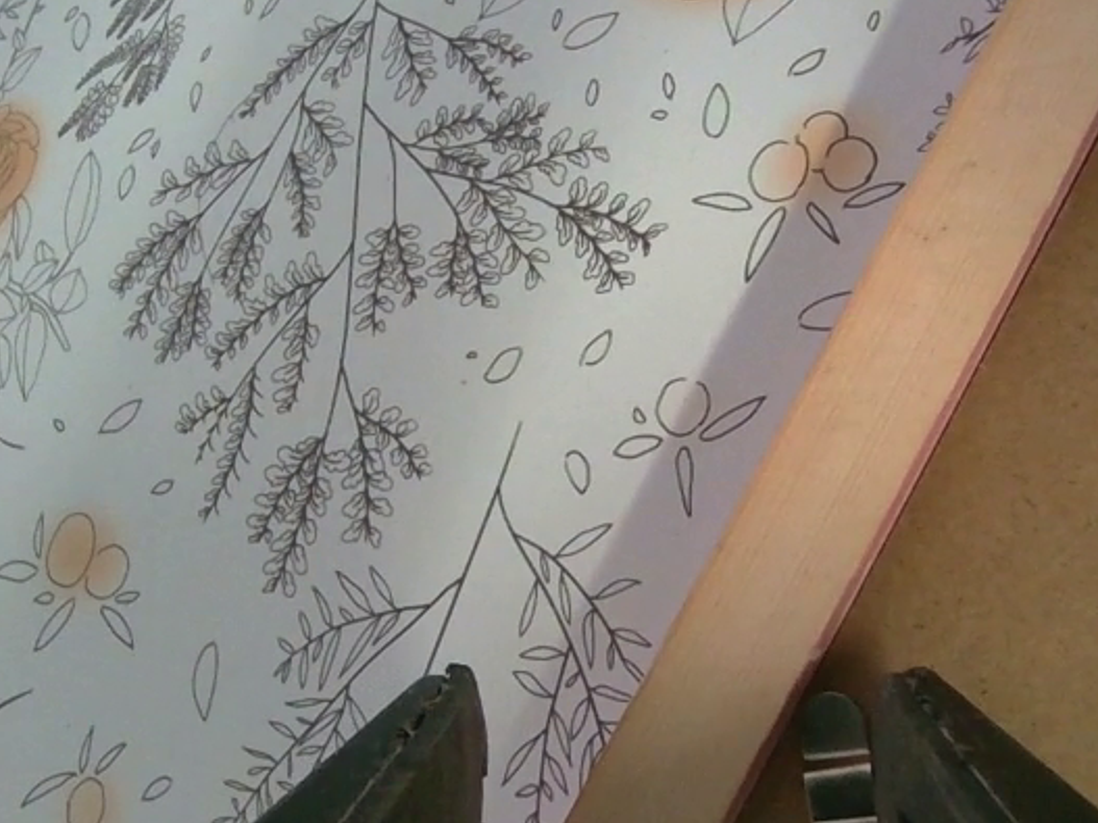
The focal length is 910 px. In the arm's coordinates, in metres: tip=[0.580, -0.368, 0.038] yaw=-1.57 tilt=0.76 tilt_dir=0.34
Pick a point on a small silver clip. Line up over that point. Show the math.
Small silver clip: at (834, 776)
Spot straight below the gripper: (683, 719)
Gap right in the picture: about 0.015 m
Gap up in the picture: about -0.006 m
Picture right, in the arm's axes = (cos(yaw), sin(yaw)) = (cos(-1.57), sin(-1.57)) = (0.001, -1.000)
Picture up, in the arm's axes = (-sin(yaw), cos(yaw)) = (1.000, 0.001)
Move = gap right * picture right + gap up * picture up = 0.015 * (0.001, -1.000) + (-0.006) * (1.000, 0.001) = (-0.006, -0.015) m
Goal = tip + move = (0.580, -0.368) + (-0.006, -0.015) = (0.574, -0.383) m
Length of the move = sqrt((-0.006)^2 + (-0.015)^2) = 0.016 m
Lined up to begin with (within 0.02 m)? 0.016 < 0.02, so yes
